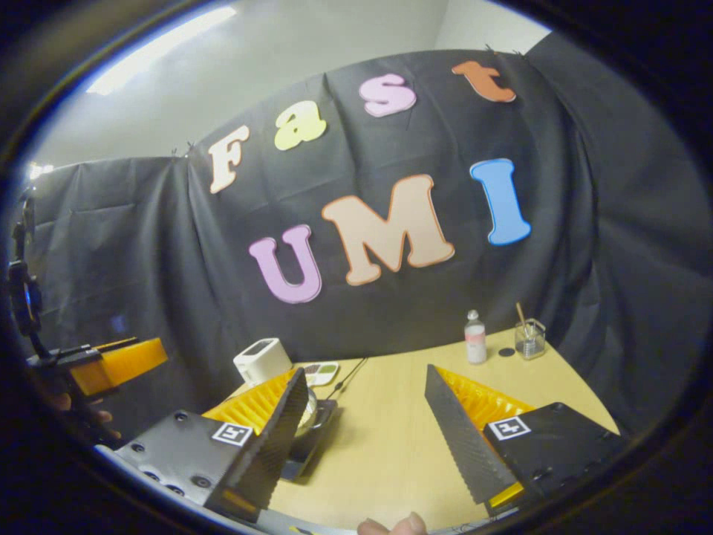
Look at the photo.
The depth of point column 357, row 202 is 79.7 cm.
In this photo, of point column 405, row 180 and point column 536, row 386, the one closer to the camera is point column 536, row 386.
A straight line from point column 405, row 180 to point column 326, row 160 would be 30.4 cm long.
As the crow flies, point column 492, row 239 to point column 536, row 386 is 54.1 cm.
